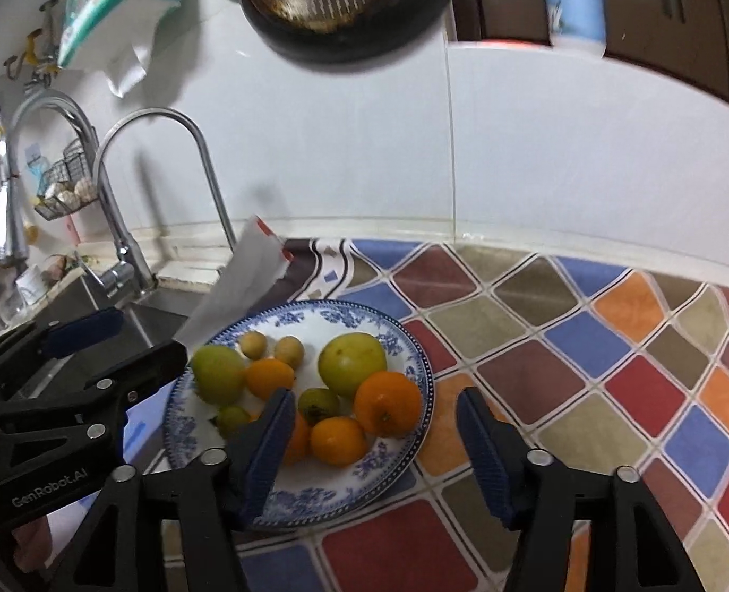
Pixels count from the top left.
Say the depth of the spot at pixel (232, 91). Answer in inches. ~12.6 in
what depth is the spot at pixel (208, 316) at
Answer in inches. ~12.0 in
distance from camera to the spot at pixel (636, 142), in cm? ~20.3 cm
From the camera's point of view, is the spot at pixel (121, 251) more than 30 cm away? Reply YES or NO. YES
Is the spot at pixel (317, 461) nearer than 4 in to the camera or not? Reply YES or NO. NO
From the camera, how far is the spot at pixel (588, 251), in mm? ~281 mm
